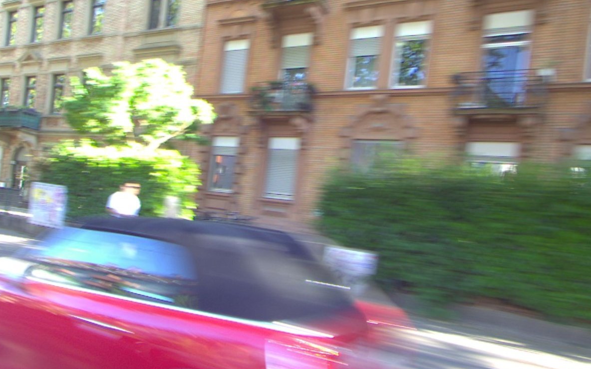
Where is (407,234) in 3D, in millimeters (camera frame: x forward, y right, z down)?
(9099, 1992, 885)

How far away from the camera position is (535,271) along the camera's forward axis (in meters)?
8.15

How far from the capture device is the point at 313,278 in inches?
135

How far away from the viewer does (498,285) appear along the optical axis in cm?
817

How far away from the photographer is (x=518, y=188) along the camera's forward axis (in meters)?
8.35

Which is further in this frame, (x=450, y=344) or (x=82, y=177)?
(x=82, y=177)

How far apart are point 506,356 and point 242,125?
1346 centimetres

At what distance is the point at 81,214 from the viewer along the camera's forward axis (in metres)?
12.7

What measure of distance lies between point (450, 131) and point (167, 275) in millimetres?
13600

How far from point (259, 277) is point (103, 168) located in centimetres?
1068

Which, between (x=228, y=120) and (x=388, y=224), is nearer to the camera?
(x=388, y=224)

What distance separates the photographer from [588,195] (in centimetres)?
786

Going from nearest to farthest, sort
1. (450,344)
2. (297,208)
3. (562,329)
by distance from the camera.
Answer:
(450,344) < (562,329) < (297,208)

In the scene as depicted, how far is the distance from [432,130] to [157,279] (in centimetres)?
1366

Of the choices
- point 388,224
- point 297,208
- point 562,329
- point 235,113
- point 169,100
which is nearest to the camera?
point 562,329

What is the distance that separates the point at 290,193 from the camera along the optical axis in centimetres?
1757

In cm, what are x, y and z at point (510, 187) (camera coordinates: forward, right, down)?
(835, 342, 7)

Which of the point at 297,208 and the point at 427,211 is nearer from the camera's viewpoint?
the point at 427,211

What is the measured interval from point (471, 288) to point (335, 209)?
2.76 meters

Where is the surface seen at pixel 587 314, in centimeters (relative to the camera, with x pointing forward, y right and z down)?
(777, 434, 189)

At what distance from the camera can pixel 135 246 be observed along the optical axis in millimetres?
2890

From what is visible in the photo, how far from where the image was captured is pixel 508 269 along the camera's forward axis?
8242 mm

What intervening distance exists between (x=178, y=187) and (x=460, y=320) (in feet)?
23.2
